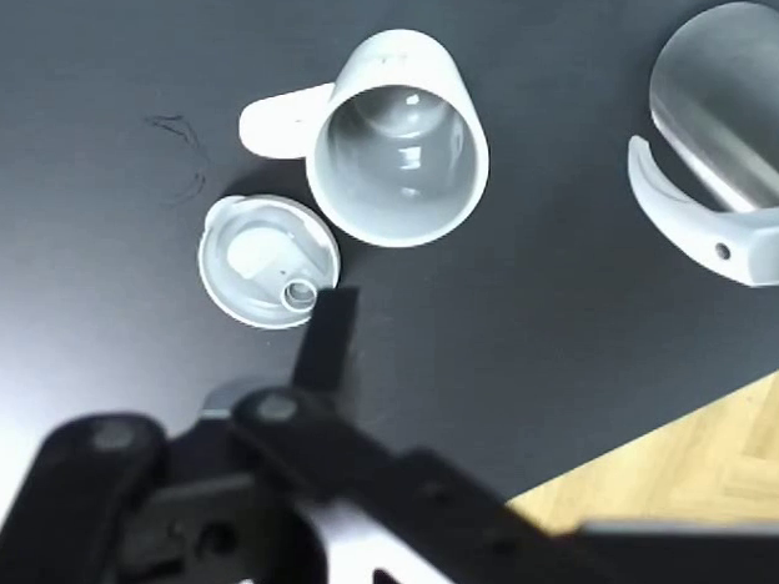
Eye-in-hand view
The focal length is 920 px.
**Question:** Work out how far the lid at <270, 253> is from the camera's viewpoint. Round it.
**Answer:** approximately 57 centimetres

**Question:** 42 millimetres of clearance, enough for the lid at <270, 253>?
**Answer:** no

